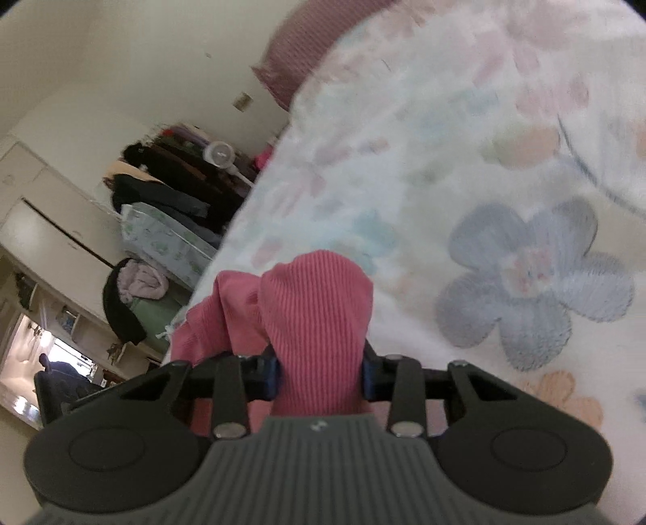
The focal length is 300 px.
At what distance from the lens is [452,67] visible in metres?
0.475

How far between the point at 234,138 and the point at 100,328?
2.031 meters

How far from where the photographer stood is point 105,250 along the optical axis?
190.7cm

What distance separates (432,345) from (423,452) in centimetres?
21.0

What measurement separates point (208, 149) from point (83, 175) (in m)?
1.175

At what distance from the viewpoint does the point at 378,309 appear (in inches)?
12.66

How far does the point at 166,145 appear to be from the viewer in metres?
2.001

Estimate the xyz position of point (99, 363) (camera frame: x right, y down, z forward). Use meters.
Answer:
(-1.958, 0.807, 2.065)

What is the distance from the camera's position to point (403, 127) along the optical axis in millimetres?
505

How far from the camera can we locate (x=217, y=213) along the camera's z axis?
2085 mm

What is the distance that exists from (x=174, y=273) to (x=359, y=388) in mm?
1915

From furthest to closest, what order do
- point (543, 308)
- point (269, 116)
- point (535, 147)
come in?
point (269, 116), point (535, 147), point (543, 308)

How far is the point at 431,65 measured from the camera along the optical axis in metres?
0.560

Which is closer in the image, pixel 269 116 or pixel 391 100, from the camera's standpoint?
pixel 391 100

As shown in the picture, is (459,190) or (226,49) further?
(226,49)

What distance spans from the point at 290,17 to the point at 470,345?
1.979 meters

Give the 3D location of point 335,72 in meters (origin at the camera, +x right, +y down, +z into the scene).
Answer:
(0.080, -0.941, 1.180)

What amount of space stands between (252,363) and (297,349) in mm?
17

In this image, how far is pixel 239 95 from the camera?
79.16 inches

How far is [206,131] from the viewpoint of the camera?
7.550 feet

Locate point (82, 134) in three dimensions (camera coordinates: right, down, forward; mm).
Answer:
(-2169, -1273, 1889)

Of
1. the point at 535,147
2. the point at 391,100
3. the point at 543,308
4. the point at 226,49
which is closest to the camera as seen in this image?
the point at 543,308

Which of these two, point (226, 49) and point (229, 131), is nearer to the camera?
point (226, 49)
